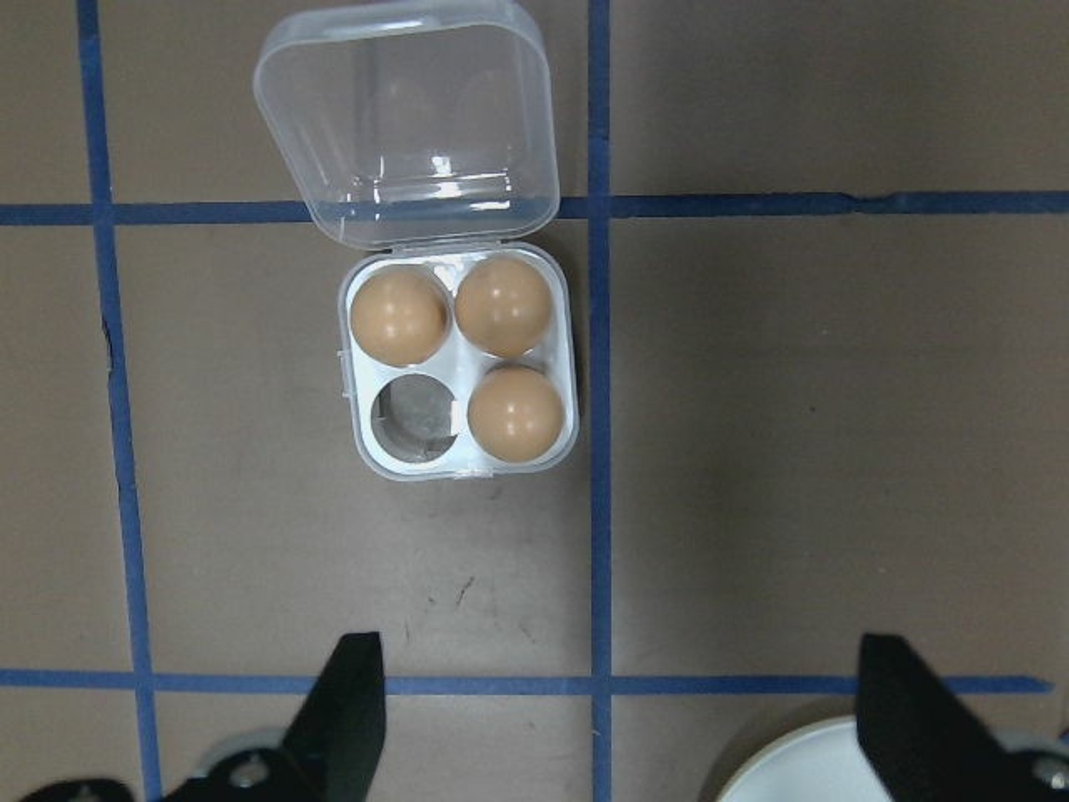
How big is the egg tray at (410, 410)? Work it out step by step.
Real span ~ 10.2 cm
Edges: (342, 371), (572, 352)
Span in the image = sqrt((572 - 342)**2 + (371 - 352)**2) = 231 px
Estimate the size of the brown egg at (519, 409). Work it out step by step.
Real span ~ 4.0 cm
Edges: (482, 447), (548, 381)
Span in the image = sqrt((548 - 482)**2 + (447 - 381)**2) = 93 px
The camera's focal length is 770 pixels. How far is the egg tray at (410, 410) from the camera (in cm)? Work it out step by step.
Depth = focal length * real span / span in the image = 770 * 10.2 / 231 = 34.0 cm
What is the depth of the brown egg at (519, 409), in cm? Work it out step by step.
Depth = focal length * real span / span in the image = 770 * 4.0 / 93 = 33.1 cm
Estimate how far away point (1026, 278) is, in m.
0.36
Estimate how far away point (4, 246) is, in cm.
37.3
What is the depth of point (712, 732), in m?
0.40
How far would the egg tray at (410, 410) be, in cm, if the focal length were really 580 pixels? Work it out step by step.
Depth = focal length * real span / span in the image = 580 * 10.2 / 231 = 25.6 cm
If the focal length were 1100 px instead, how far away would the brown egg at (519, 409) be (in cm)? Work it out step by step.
Depth = focal length * real span / span in the image = 1100 * 4.0 / 93 = 47.3 cm
